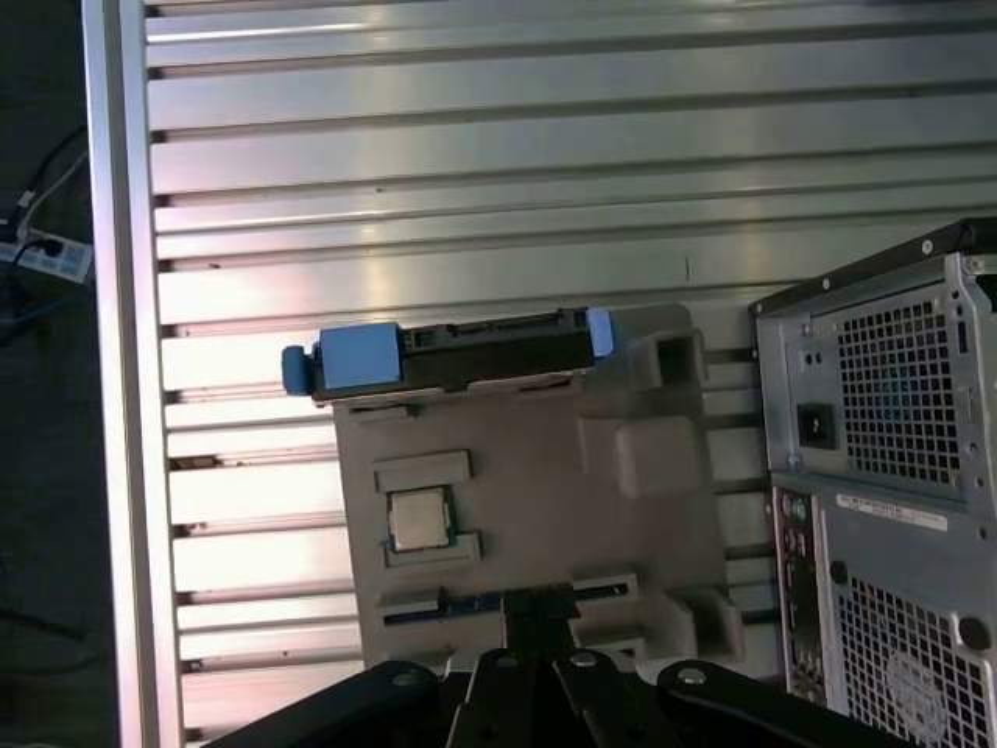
object width the CPU chip at pixel <415, 519> - 34 millimeters.
the CPU chip at pixel <415, 519> camera range - 352 millimeters.
